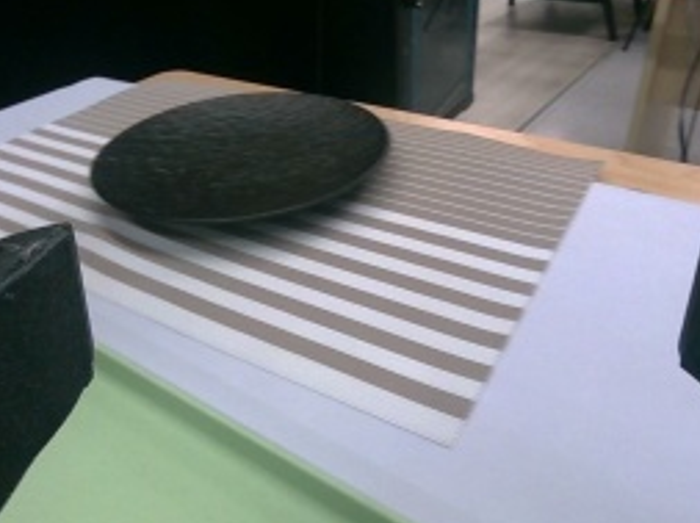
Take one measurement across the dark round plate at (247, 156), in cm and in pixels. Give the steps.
Physical size ~ 20.1 cm
Edges: (94, 161), (382, 153)
Size in pixels = sqrt((382 - 94)**2 + (161 - 153)**2) = 288 px
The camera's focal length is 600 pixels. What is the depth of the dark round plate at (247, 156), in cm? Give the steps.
Distance from the camera = focal length * physical size / size in pixels = 600 * 20.1 / 288 = 41.9 cm
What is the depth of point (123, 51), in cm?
119.6
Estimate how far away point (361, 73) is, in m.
1.584
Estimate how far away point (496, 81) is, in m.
2.639
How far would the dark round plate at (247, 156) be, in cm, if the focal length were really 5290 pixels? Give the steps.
Distance from the camera = focal length * physical size / size in pixels = 5290 * 20.1 / 288 = 369.2 cm
